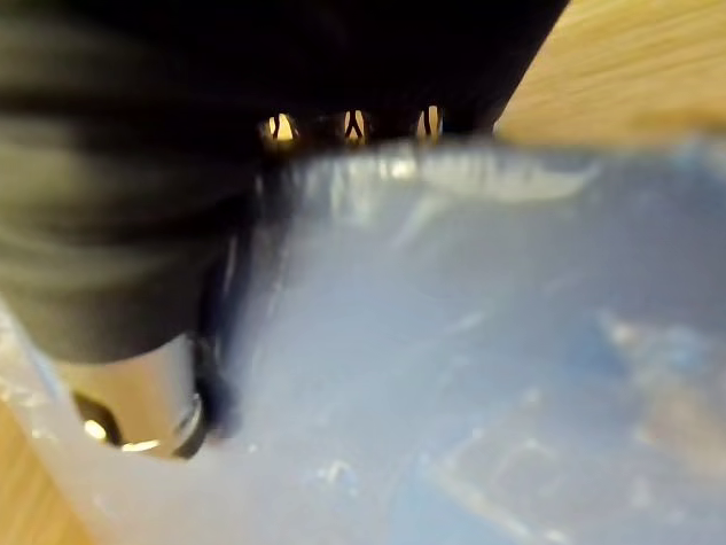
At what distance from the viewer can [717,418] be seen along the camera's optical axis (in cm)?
7.8

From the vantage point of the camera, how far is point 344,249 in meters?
0.092

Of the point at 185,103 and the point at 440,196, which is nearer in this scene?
the point at 185,103

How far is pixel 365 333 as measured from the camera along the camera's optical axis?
97 mm

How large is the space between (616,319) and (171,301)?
0.108m

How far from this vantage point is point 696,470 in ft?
0.263

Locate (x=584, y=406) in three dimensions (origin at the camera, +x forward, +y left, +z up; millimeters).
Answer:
(91, -58, -35)

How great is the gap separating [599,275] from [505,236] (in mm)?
26

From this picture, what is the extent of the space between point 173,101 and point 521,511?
129 millimetres

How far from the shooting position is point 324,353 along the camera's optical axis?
0.325ft

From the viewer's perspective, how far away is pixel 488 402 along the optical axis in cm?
9.5

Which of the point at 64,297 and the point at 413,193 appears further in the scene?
the point at 413,193

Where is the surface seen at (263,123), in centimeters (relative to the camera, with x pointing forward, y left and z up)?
(6.3, 1.8, 2.7)

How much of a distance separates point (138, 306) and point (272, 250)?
0.112 feet

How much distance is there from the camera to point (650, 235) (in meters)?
0.089

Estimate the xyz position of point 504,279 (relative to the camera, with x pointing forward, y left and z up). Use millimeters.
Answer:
(97, -39, -2)

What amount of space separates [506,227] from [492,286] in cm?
1.6

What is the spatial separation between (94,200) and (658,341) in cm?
12.2

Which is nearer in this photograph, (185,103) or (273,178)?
(185,103)

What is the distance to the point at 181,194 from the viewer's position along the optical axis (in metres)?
0.055

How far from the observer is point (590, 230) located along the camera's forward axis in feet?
0.305
